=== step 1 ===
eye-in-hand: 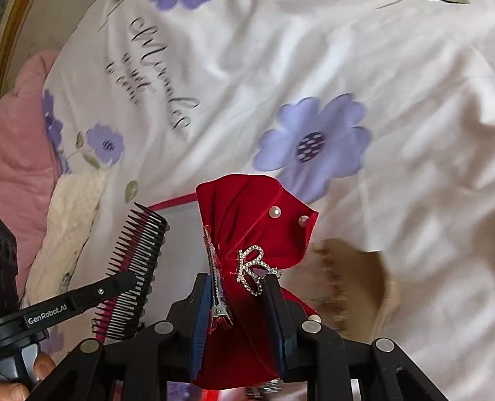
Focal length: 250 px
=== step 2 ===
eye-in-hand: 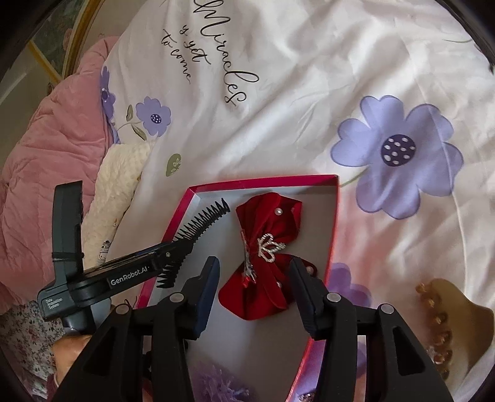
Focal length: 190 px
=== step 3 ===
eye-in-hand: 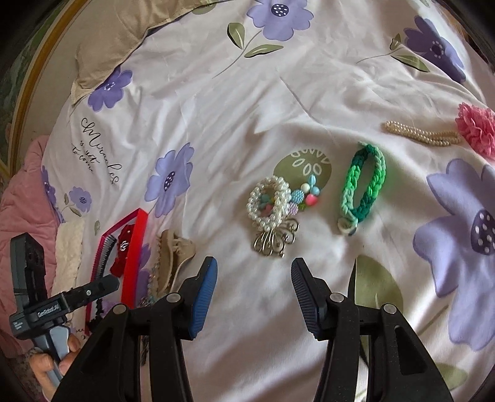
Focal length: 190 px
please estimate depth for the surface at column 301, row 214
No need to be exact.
7 inches.
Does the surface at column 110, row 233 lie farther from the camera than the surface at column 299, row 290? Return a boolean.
True
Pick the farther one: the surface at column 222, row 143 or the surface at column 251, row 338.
The surface at column 222, row 143.
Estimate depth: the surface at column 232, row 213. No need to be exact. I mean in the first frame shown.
6 inches.
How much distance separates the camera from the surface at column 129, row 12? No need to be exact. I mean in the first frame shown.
13 inches.
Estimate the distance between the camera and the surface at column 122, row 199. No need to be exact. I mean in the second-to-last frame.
17 inches.
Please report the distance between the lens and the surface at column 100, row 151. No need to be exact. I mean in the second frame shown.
20 inches.
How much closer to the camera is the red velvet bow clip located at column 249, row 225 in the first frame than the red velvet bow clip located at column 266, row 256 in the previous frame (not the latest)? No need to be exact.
1 inch.
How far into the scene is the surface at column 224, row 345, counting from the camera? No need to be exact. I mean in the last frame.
6 inches.
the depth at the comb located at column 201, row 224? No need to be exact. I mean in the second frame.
10 inches.
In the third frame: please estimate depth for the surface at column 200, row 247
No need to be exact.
9 inches.
